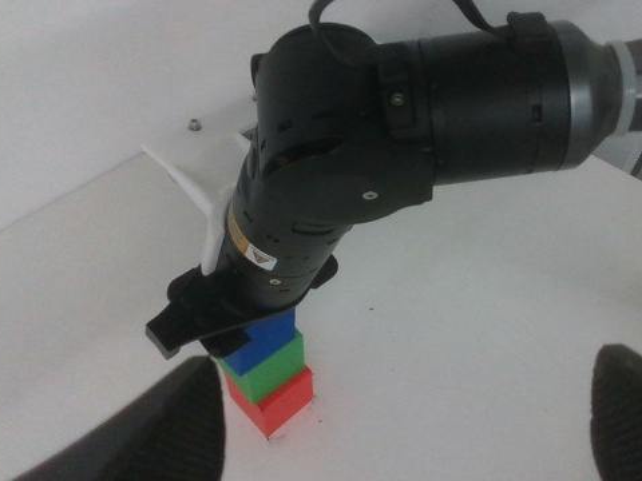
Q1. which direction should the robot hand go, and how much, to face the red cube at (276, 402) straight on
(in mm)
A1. left by 90 millimetres, down by 219 millimetres

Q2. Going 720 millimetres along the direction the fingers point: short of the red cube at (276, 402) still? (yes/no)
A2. no

